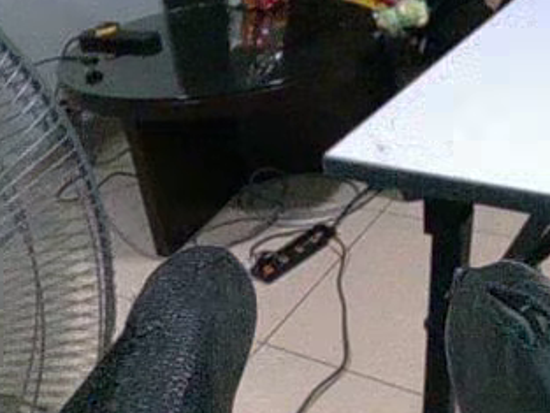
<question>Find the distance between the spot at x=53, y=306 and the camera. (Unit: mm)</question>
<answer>about 341 mm</answer>
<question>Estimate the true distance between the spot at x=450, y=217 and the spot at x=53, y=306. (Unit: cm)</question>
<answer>about 25.6 cm</answer>
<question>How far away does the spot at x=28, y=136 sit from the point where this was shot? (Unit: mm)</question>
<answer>about 327 mm</answer>
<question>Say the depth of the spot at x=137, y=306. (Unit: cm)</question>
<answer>about 7.8 cm</answer>
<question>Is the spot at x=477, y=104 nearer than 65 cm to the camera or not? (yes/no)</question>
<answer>yes</answer>
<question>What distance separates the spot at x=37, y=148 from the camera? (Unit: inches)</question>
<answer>about 13.0 in</answer>
